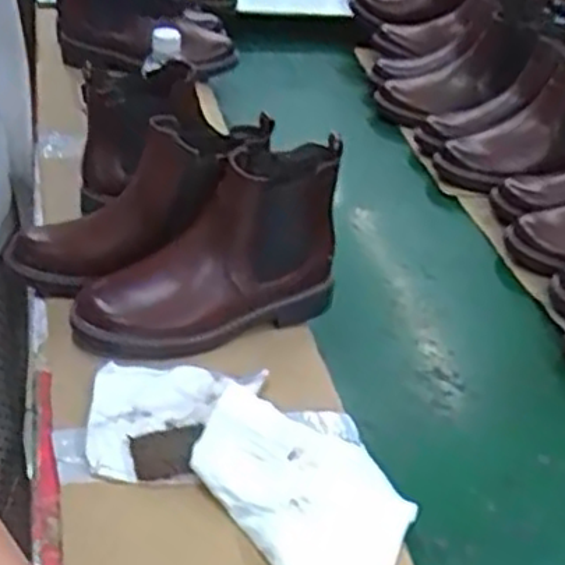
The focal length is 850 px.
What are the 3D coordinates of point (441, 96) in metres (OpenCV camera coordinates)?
(0.220, -0.257, 1.241)

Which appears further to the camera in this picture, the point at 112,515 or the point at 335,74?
the point at 335,74

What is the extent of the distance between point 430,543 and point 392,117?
760 mm

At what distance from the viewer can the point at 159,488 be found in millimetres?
630

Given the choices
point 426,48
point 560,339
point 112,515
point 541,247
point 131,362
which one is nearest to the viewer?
point 112,515

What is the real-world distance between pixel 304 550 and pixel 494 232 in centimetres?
57.3

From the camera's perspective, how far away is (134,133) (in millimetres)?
878

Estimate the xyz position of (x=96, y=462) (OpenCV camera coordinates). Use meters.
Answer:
(-0.143, 0.139, 0.641)

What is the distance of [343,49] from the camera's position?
4.873ft

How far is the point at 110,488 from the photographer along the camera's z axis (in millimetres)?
628

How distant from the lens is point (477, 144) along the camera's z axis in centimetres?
111.3

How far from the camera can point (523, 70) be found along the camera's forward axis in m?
1.172

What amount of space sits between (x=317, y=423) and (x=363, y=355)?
0.134 metres

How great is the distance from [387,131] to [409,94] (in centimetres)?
6.5

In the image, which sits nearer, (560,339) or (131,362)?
(131,362)

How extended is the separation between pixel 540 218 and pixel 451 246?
0.126m

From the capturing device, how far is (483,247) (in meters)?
1.048

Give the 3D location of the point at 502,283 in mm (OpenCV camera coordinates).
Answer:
(248, 3, 995)

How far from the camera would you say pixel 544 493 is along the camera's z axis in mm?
718

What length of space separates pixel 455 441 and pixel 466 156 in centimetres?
47.7

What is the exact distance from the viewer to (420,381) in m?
0.824

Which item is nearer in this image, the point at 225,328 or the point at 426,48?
the point at 225,328

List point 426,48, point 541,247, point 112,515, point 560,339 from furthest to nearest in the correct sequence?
1. point 426,48
2. point 541,247
3. point 560,339
4. point 112,515
